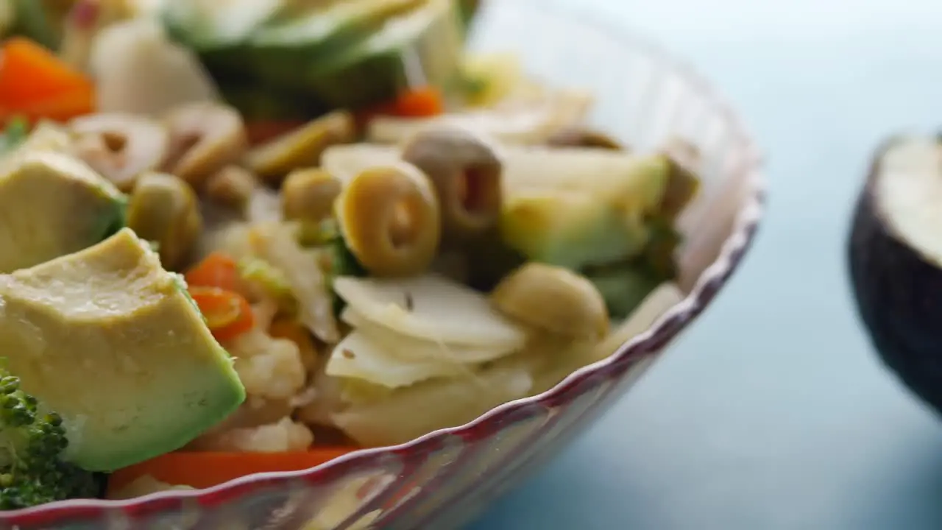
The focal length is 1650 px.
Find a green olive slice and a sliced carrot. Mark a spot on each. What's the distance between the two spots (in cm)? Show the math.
Green olive slice: at (390, 220), depth ≈ 28.0 cm
Sliced carrot: at (221, 466), depth ≈ 25.6 cm
Gap across the image ≈ 4.6 cm
Depth gap = 28.0 − 25.6 = 2.4 cm
Straight-line distance = √(gap across the image² + depth gap²) = √(4.6² + 2.4²) = 5.2 cm
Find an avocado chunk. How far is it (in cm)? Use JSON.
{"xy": [595, 216], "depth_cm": 29.9}
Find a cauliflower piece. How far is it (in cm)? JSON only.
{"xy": [262, 439], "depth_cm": 26.2}
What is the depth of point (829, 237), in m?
0.41
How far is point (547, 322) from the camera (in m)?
0.28
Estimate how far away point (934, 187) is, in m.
0.32
